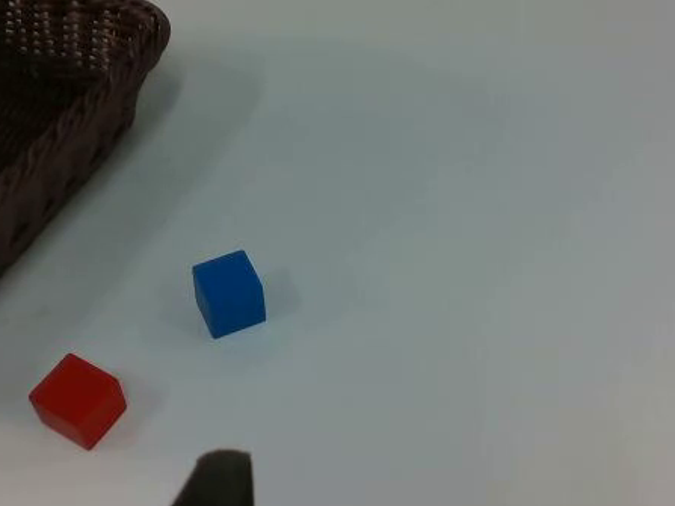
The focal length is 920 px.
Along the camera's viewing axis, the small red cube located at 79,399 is four hundred sixteen millimetres out.
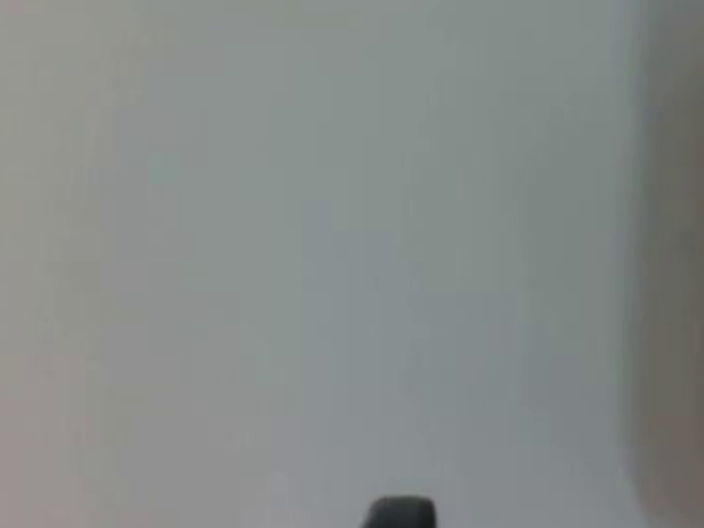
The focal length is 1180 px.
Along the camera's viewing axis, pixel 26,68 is five hundred eleven millimetres out.
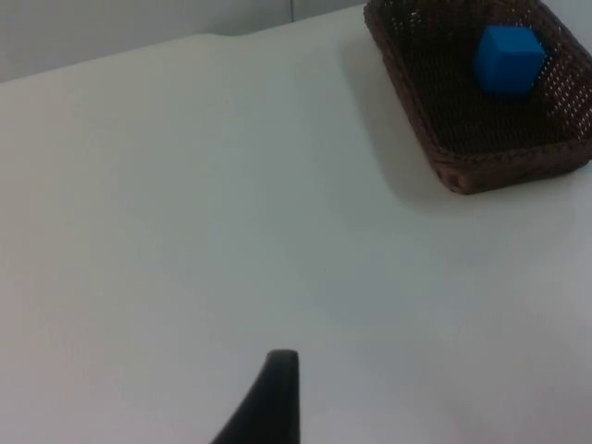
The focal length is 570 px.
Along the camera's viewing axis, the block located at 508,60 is five hundred seventy-seven millimetres out.
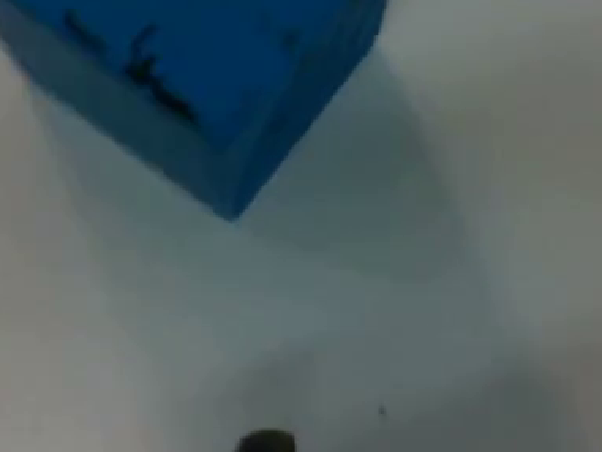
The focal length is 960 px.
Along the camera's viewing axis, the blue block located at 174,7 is one hundred twenty-eight millimetres out.
